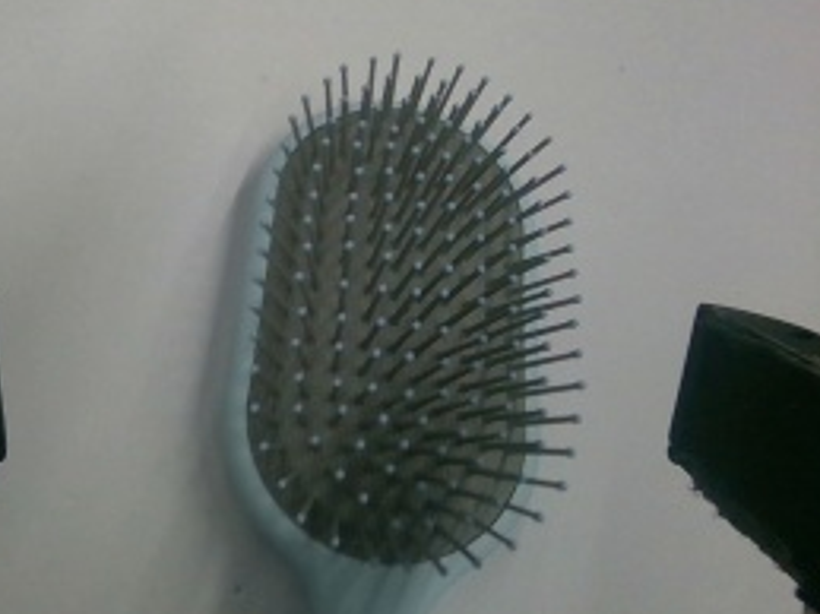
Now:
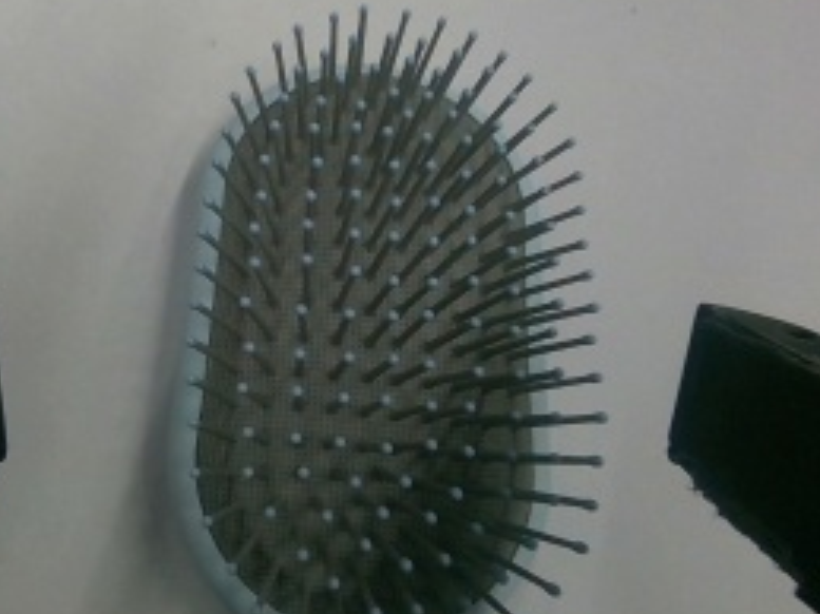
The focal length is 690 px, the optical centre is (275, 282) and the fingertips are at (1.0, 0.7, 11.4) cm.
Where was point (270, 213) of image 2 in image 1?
[317, 212]
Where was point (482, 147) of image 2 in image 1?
[490, 168]
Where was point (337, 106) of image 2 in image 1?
[372, 130]
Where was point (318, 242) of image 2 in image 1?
[355, 235]
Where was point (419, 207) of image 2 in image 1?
[439, 211]
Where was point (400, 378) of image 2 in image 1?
[417, 378]
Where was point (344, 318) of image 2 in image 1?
[375, 326]
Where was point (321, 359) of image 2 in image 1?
[351, 359]
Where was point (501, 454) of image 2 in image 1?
[498, 443]
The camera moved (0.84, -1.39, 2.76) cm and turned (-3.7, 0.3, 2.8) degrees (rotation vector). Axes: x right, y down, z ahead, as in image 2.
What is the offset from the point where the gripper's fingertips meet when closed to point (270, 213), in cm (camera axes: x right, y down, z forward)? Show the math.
In image 1: (317, 212)
Lens distortion: small
Without the rotation = (317, 212) rotated by (3.7, -0.3, -2.8) degrees = (309, 165)
Parallax in y = 165 − 213 = -48 px
Pixels from centre = 165 − 282 = -117 px
Depth = (focal length × move down − pixels from centre × move ahead) ÷ parallax = (690 × (-1.39) − (-117) × 2.76) ÷ (-48) = (-959.1 − (-322.92)) ÷ (-48) = -636.18 ÷ (-48) = 13.3 cm
Right of the camera = (x − centre x) × depth ÷ focal length = (270 − 275) × 13.3 ÷ 690 = -0.1 cm
Down from the camera = (y − centre y) × depth ÷ focal length = (213 − 282) × 13.3 ÷ 690 = -1.3 cm
Offset = (right, down, depth) − fingertips = (-0.1, -1.3, 13.3) − (1.0, 0.7, 11.4) = (-1.1, -2.0, 1.9) cm
Would closing now pinch that exact spot? no
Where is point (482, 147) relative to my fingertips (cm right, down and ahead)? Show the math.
In image 1: (490, 168)
Lens distortion: small
Without the rotation = (490, 168) rotated by (3.7, -0.3, -2.8) degrees = (482, 111)
Parallax in y = 111 − 147 = -36 px
Pixels from centre = 111 − 282 = -171 px
Depth = (focal length × move down − pixels from centre × move ahead) ÷ parallax = (690 × (-1.39) − (-171) × 2.76) ÷ (-36) = (-959.1 − (-471.96)) ÷ (-36) = -487.14 ÷ (-36) = 13.5 cm
Right of the camera = (x − centre x) × depth ÷ focal length = (482 − 275) × 13.5 ÷ 690 = 4.0 cm
Down from the camera = (y − centre y) × depth ÷ focal length = (147 − 282) × 13.5 ÷ 690 = -2.6 cm
Offset = (right, down, depth) − fingertips = (4.0, -2.6, 13.5) − (1.0, 0.7, 11.4) = (3.0, -3.3, 2.1) cm
Would closing now pinch that exact spot? no
